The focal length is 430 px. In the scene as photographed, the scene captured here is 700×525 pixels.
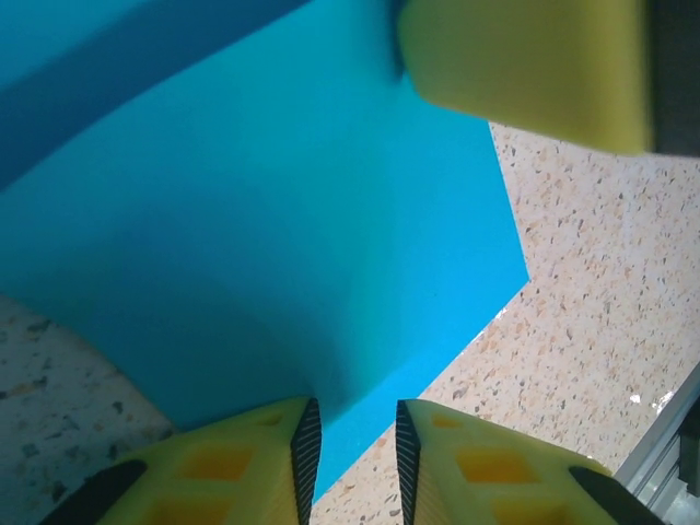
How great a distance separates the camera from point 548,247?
0.132m

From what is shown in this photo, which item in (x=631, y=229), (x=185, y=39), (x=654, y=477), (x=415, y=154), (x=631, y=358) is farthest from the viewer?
(x=654, y=477)

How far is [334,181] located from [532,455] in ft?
0.192

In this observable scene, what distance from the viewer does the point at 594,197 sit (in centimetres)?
14.1

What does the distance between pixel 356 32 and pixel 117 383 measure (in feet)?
0.246

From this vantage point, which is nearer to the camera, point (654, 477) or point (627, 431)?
point (627, 431)

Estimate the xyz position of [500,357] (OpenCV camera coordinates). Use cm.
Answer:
(4.6, 2.9, 13.1)

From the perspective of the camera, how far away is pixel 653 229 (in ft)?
0.567

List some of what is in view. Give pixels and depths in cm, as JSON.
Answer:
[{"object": "sheet", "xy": [295, 219], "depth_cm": 8.1}]

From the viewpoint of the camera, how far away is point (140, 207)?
2.57 inches

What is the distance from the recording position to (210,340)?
0.077 metres

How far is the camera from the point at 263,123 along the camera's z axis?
73 millimetres

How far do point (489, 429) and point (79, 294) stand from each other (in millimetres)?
70

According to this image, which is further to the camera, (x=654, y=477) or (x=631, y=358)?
(x=654, y=477)

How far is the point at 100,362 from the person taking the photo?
0.222 ft

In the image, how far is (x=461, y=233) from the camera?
0.355 feet

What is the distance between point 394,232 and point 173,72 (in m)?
0.053

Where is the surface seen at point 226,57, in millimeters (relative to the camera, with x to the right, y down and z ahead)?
(-20, -33, 68)
